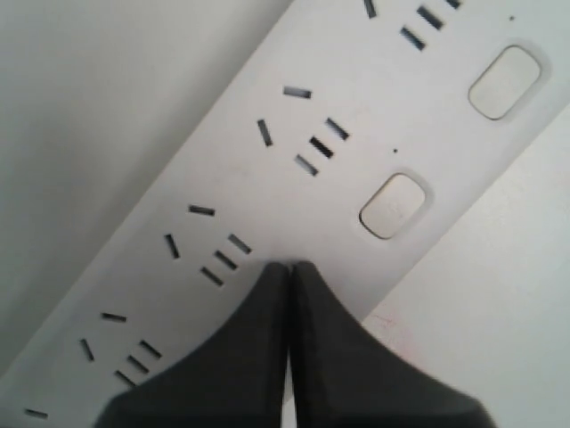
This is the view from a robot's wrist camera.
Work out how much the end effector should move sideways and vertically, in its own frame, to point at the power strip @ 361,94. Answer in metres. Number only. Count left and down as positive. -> -0.017, -0.060
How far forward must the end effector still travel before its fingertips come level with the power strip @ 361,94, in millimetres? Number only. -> 6
